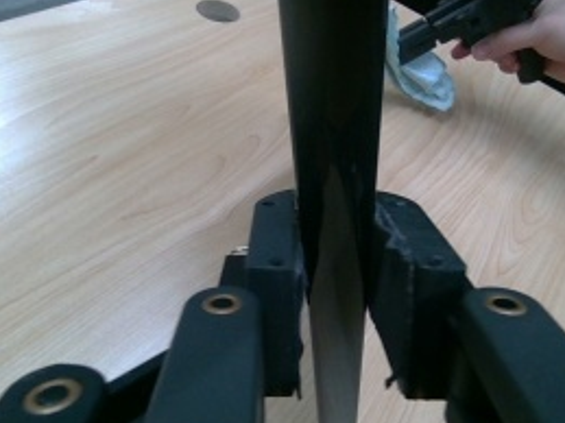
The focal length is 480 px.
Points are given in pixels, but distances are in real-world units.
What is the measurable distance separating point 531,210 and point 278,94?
0.836ft

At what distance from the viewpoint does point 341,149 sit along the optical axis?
0.08 metres

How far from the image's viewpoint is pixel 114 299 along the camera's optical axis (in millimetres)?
279

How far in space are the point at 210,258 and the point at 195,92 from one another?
0.18 metres

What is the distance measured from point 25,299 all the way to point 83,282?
0.03 metres

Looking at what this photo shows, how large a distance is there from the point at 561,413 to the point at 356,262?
4.4cm

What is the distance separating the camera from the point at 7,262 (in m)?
0.28

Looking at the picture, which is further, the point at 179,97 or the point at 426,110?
the point at 426,110

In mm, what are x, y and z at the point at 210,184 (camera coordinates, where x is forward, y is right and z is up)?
(357, -54, 20)

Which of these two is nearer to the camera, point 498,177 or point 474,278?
point 474,278

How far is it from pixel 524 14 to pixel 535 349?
435 mm

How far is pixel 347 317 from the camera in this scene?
0.10 metres

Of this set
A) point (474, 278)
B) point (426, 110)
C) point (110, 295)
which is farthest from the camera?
point (426, 110)

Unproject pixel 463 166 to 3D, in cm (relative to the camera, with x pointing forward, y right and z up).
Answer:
(44.4, 17.0, 4.2)

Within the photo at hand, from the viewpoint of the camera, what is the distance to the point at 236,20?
52.6cm

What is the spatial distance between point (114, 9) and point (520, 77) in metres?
0.41

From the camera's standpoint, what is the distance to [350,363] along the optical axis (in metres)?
0.10

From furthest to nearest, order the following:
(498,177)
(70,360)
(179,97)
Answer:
(498,177), (179,97), (70,360)

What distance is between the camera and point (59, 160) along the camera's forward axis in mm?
341

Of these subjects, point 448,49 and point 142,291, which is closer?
point 142,291

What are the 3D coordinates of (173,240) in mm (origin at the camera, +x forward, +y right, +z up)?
(316, -73, -20)

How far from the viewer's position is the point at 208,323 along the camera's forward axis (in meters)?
0.07

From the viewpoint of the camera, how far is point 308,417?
0.26 meters
